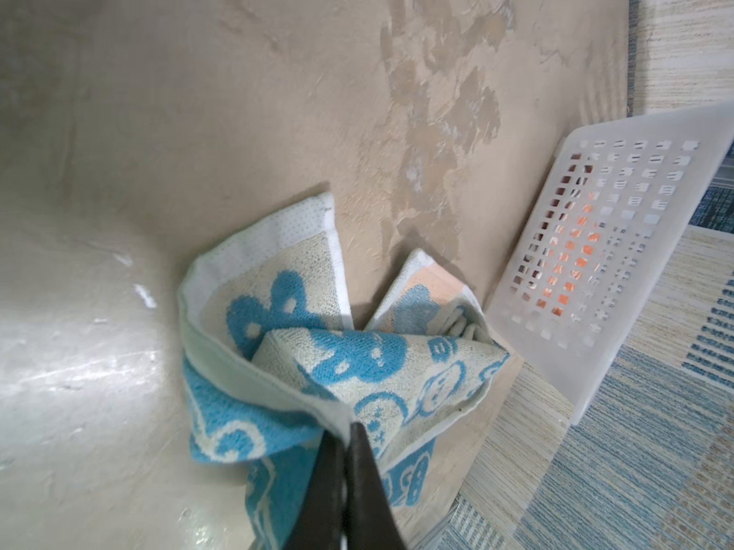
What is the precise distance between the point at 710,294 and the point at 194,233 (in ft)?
2.378

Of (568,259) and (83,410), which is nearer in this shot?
(83,410)

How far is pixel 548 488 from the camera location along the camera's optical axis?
1.969ft

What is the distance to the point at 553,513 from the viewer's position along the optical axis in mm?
592

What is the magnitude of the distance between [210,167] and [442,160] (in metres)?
0.136

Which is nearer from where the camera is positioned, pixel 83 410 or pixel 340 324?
pixel 83 410

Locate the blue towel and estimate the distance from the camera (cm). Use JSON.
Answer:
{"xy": [352, 361], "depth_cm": 15.8}

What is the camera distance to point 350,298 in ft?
0.569

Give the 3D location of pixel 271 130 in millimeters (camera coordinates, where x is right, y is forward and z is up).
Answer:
(-35, 109, 49)

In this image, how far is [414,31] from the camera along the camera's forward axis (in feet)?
0.454

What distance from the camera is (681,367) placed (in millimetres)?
525

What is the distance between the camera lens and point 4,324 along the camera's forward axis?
77 millimetres

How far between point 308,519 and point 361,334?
0.342 feet

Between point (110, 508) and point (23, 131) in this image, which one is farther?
point (110, 508)

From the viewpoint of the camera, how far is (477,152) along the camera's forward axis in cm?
21.4

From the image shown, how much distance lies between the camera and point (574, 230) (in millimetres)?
281

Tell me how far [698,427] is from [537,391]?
209 millimetres

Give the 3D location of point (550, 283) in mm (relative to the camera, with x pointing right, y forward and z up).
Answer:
(162, 286, -6)
